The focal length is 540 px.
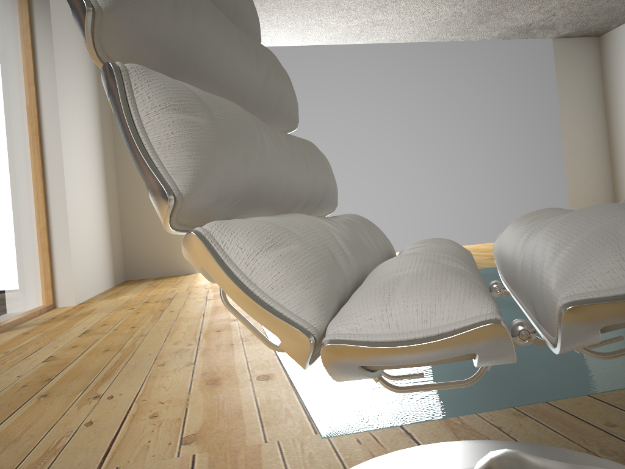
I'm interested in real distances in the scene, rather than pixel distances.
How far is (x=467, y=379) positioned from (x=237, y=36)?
1.54 feet

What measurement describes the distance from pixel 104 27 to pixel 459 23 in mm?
6085

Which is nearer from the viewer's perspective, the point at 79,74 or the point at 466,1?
the point at 79,74

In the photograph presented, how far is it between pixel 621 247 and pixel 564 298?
0.16 ft

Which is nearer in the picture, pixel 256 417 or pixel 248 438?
pixel 248 438

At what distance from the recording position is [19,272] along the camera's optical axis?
310cm

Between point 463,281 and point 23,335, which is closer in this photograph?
point 463,281

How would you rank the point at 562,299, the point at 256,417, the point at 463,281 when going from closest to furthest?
the point at 562,299 < the point at 463,281 < the point at 256,417

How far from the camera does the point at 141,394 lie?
1.36m

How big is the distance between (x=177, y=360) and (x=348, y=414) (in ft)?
2.64

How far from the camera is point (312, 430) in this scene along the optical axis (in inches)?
40.1

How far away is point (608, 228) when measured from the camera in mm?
363

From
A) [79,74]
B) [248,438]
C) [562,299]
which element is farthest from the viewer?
[79,74]

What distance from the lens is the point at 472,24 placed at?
5.96 metres

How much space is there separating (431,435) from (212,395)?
57 centimetres

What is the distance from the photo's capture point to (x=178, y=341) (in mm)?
2038

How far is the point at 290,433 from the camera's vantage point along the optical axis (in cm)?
101

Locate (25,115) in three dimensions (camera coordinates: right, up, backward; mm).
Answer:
(-1827, 653, -3449)

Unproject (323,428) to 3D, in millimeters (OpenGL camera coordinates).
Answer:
(21, -396, -1021)

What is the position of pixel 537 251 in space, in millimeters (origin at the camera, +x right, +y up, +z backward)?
(184, -27, -442)

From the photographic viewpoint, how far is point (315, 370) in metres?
1.43

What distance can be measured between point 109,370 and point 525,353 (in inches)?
47.6

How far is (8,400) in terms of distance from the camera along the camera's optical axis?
142 centimetres
